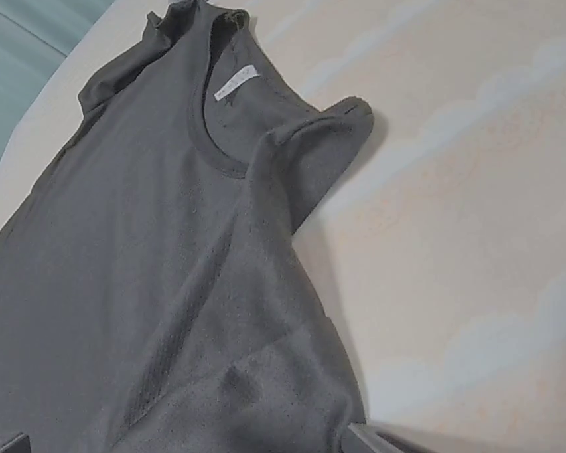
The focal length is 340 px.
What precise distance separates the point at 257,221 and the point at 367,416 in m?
0.081

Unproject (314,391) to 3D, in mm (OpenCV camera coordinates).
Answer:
(13, 53, 108)

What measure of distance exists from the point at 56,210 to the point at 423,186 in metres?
0.341

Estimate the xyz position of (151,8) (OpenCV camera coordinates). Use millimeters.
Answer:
(-200, -382, 512)

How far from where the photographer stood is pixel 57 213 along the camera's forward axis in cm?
30.8

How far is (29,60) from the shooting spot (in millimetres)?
1197

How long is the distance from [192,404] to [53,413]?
132 mm

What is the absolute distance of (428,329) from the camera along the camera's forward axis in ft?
0.343

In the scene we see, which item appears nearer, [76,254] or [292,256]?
[292,256]

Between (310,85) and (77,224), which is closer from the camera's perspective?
(310,85)

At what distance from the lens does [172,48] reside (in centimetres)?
30.2

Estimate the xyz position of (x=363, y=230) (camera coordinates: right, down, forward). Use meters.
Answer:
(0.030, 0.001, 0.133)

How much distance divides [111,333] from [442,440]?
16.9 centimetres

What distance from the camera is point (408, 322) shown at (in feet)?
0.357

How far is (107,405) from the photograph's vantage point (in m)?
0.147

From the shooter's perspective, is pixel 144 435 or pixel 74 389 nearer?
pixel 144 435

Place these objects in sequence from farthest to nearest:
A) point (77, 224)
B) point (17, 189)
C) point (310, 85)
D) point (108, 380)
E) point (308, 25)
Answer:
1. point (17, 189)
2. point (77, 224)
3. point (308, 25)
4. point (310, 85)
5. point (108, 380)

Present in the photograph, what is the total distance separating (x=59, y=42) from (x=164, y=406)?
5.390ft

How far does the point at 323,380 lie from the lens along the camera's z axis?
0.358 ft

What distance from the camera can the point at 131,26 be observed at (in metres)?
0.545

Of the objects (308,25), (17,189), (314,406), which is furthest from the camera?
(17,189)

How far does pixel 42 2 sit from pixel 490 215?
5.351 ft

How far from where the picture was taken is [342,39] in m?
0.191
